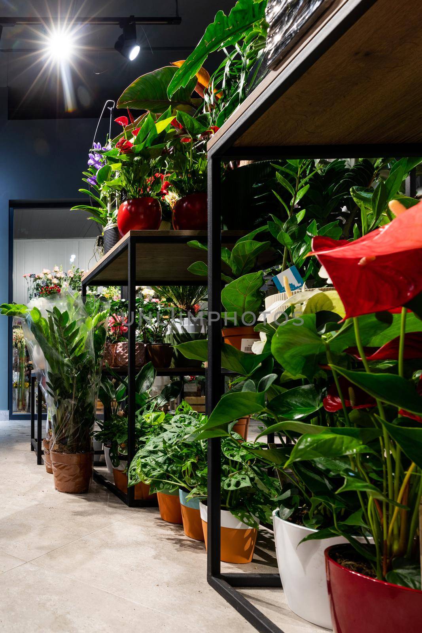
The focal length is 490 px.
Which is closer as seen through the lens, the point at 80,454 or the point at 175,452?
the point at 175,452

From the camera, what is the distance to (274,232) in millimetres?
1336

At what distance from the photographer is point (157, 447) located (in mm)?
1540

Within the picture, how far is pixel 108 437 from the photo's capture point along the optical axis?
207cm

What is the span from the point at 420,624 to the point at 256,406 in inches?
13.7

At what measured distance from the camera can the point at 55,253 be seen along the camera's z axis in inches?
223

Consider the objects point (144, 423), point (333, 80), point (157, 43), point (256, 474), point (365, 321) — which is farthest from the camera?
point (157, 43)

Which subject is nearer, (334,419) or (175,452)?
(334,419)

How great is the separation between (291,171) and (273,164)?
0.25 feet

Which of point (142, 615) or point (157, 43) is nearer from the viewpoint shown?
point (142, 615)

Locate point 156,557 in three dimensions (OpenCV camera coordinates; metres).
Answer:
(-0.15, 0.66, 1.35)

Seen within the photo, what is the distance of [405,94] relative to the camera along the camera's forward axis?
0.87 m

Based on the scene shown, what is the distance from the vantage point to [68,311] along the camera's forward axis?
2.09 meters

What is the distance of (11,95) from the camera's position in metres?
5.32

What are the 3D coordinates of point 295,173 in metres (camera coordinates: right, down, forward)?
(0.26, -0.44, 1.52)

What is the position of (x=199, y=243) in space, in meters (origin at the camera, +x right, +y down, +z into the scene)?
(-0.04, -0.22, 1.51)

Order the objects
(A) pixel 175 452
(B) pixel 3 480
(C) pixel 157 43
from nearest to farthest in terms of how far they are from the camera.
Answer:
1. (A) pixel 175 452
2. (B) pixel 3 480
3. (C) pixel 157 43

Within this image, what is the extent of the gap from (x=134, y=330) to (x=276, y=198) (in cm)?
73

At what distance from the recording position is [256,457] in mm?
1358

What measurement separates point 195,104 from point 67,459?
1556mm

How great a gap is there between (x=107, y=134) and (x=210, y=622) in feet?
15.9

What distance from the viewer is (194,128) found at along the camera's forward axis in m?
1.72

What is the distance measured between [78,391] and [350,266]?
1.75 meters
